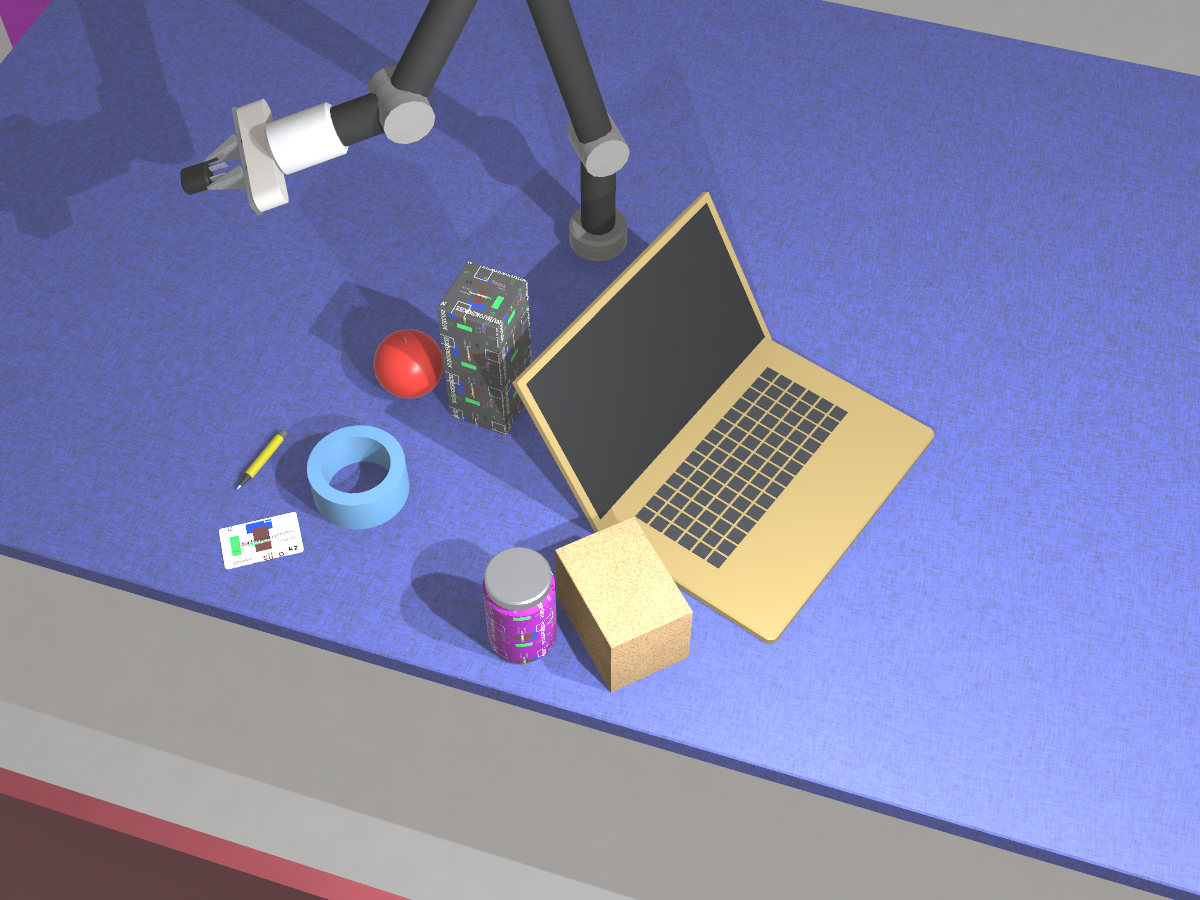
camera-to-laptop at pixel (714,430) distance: 1.77 meters
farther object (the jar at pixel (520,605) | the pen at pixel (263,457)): The pen
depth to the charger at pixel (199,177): 1.62 meters
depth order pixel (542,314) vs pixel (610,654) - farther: Pixel (542,314)
